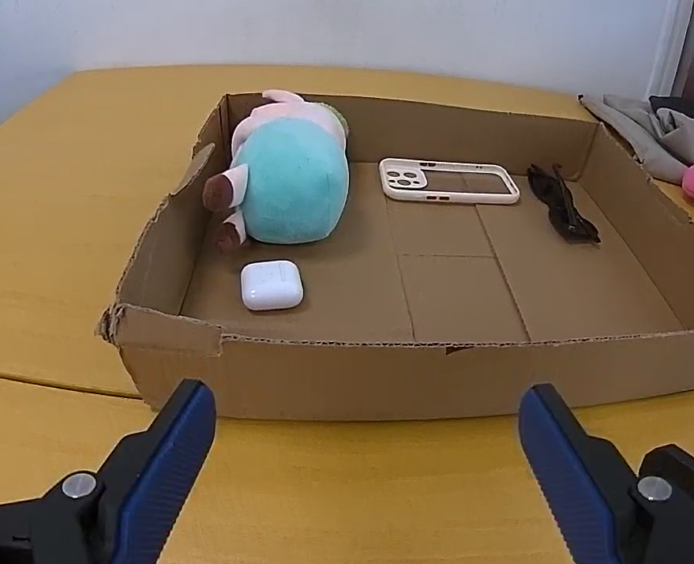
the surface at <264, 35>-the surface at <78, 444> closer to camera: the surface at <78, 444>
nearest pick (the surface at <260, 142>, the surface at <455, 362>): the surface at <455, 362>
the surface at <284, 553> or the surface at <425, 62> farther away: the surface at <425, 62>
